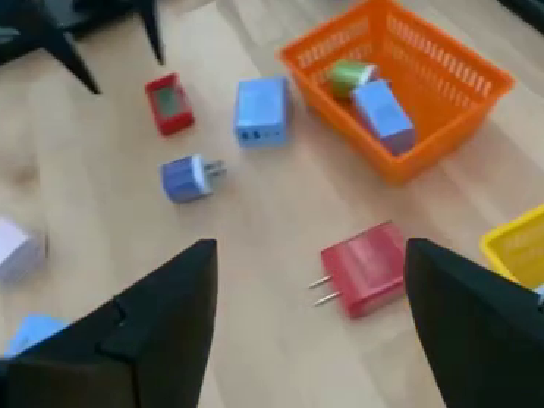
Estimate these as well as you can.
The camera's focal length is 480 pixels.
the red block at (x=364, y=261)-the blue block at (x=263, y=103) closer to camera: the red block
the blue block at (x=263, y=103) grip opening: 4.6 cm
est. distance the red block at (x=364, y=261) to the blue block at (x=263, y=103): 17.0 cm
